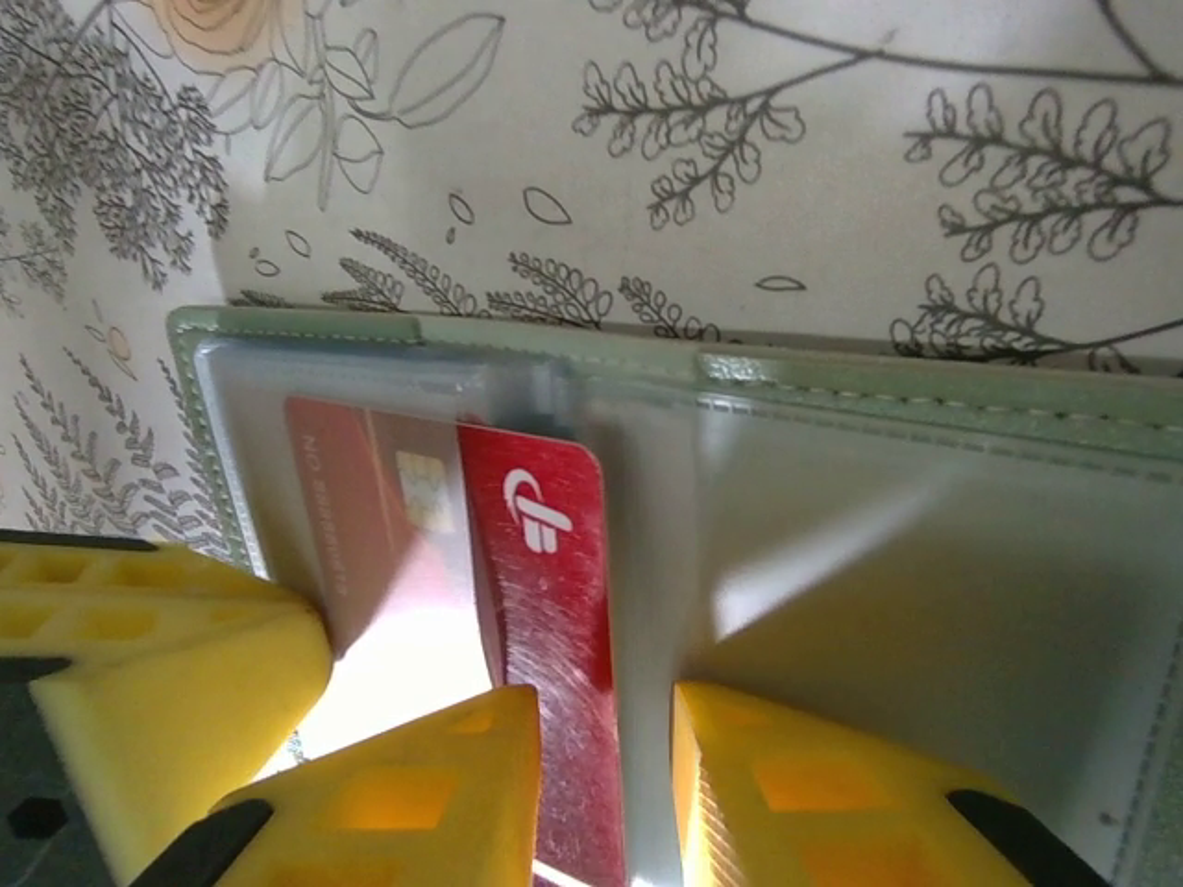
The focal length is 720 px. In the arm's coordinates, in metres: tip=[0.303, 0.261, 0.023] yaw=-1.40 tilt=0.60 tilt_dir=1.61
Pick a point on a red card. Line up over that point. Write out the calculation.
Red card: at (536, 555)
Where the gripper would land: (617, 705)
Error right in the picture ≈ -0.011 m
Error up in the picture ≈ 0.021 m
Picture right, in the arm's axes = (cos(yaw), sin(yaw)) = (cos(-1.40), sin(-1.40)) = (0.170, -0.985)
Picture up, in the arm's axes = (-sin(yaw), cos(yaw)) = (0.985, 0.170)
Move = error right · picture right + error up · picture up = -0.011 · (0.170, -0.985) + 0.021 · (0.985, 0.170) = (0.019, 0.014) m
Target = tip + move = (0.303, 0.261) + (0.019, 0.014) = (0.322, 0.275) m
Length of the move = √(0.019² + 0.014²) = 0.024 m
Already lined up (within 0.02 m)? 0.024 ≥ 0.02, so no
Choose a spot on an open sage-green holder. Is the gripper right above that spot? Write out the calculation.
Open sage-green holder: at (962, 425)
Where the gripper would land: (617, 705)
Error right in the picture ≈ 0.034 m
Error up in the picture ≈ 0.044 m
Picture right, in the arm's axes = (cos(yaw), sin(yaw)) = (cos(-1.40), sin(-1.40)) = (0.170, -0.985)
Picture up, in the arm's axes = (-sin(yaw), cos(yaw)) = (0.985, 0.170)
Move = error right · picture right + error up · picture up = 0.034 · (0.170, -0.985) + 0.044 · (0.985, 0.170) = (0.049, -0.026) m
Target = tip + move = (0.303, 0.261) + (0.049, -0.026) = (0.352, 0.235) m
Length of the move = √(0.049² + (-0.026)²) = 0.055 m
Lined up (within 0.02 m)? 0.055 ≥ 0.02, so no
